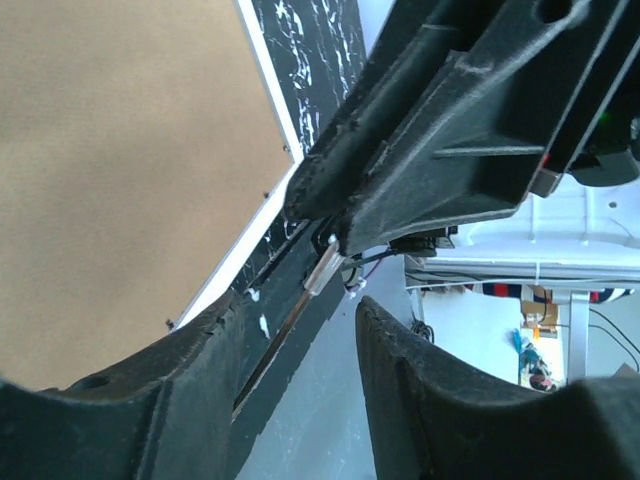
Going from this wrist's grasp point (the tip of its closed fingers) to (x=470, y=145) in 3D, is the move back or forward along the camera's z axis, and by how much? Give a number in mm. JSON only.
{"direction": "back", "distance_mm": 22}

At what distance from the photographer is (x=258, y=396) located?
0.41 metres

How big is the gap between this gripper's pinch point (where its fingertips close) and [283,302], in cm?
31.1

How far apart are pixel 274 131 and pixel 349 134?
0.958ft

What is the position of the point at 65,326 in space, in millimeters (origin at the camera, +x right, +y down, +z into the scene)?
(-129, 44, 213)

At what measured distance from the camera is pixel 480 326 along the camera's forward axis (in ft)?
9.09

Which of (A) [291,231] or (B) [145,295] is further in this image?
(A) [291,231]

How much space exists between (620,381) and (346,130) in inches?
3.65

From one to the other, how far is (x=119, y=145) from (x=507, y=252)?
2.323ft

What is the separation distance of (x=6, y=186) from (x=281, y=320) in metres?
0.30

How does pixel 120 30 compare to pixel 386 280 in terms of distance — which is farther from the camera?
pixel 386 280

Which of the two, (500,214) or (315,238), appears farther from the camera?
(315,238)

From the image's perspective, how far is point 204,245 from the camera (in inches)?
12.21

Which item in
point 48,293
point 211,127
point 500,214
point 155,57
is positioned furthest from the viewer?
point 211,127

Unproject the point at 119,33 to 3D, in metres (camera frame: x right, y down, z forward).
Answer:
(-0.116, -0.119, 0.245)

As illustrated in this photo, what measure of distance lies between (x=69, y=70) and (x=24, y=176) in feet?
0.20

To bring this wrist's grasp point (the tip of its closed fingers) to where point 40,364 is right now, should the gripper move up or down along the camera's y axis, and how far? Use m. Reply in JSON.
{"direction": "down", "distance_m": 0.041}

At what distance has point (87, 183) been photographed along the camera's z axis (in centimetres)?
22.6

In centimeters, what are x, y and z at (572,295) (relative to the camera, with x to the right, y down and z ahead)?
(47.6, 10.5, 82.6)

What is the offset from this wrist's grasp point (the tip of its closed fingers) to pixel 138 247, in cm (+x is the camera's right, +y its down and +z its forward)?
(-10.1, -1.5, 10.7)

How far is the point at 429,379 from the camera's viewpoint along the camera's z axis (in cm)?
7.2

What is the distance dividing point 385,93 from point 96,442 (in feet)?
0.35

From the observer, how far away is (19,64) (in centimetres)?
19.4

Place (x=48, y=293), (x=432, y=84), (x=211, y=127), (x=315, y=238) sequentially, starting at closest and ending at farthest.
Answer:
(x=432, y=84)
(x=48, y=293)
(x=211, y=127)
(x=315, y=238)

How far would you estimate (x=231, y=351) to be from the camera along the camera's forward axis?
0.11m

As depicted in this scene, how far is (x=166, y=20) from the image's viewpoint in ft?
0.91

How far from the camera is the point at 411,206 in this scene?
124 mm
